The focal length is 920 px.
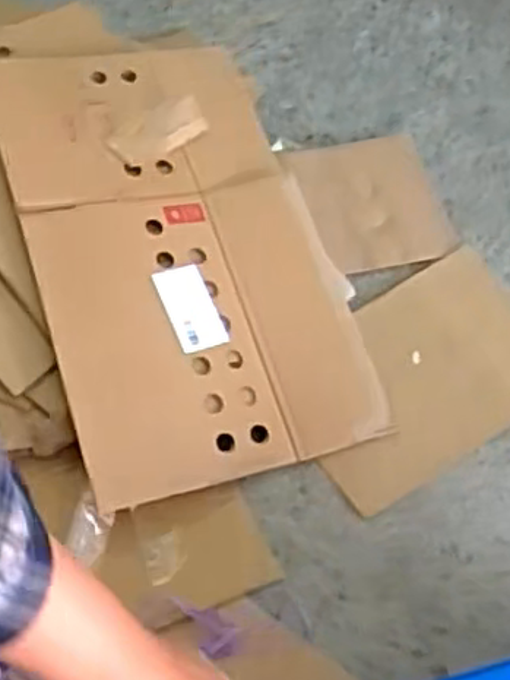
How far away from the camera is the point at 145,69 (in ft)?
4.78

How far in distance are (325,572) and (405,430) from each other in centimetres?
23.5

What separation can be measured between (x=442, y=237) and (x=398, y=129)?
0.828 feet

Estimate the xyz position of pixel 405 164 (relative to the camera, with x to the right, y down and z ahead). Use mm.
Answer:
(260, -306, 1603)

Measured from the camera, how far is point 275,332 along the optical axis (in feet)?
4.42

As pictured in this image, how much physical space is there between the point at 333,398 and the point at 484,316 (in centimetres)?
28.2

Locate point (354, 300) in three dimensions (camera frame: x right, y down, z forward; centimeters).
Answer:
(15.1, -6.2, 142.3)

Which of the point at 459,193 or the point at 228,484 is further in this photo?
the point at 459,193

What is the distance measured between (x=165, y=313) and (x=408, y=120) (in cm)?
63.9

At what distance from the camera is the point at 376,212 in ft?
5.05

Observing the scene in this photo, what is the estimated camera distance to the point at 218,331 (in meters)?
1.33

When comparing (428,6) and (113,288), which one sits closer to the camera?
(113,288)

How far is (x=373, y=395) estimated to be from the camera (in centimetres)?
136.9

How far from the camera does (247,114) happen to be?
1446 millimetres

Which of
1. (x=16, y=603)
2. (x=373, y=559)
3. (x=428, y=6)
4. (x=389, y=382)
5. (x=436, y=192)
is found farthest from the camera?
(x=428, y=6)

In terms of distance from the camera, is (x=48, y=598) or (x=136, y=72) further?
(x=136, y=72)

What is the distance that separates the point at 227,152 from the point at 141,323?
0.31 meters

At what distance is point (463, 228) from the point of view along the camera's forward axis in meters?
1.53

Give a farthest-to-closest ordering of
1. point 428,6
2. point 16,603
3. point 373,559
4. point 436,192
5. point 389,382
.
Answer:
point 428,6 > point 436,192 > point 389,382 > point 373,559 > point 16,603

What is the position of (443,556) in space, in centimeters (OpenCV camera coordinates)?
(24.4, 28.1, 126.0)

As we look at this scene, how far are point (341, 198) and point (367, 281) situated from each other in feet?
0.56

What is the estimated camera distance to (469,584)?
124.3 centimetres

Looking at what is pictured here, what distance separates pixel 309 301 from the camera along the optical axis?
1.38m
